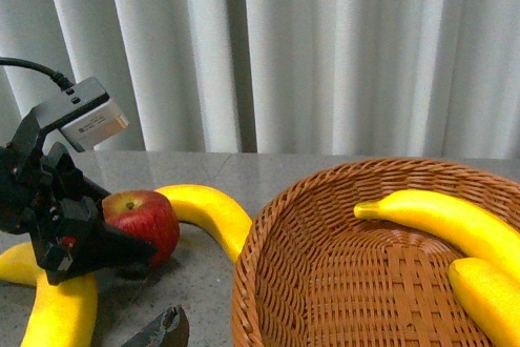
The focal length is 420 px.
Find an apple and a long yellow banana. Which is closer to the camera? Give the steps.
Apple: at (140, 212), depth ≈ 34.6 cm
Long yellow banana: at (59, 331), depth ≈ 26.1 cm
Compare the depths: 26.1 < 34.6
Answer: long yellow banana
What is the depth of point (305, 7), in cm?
55.9
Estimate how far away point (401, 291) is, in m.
0.331
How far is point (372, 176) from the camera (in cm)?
41.1
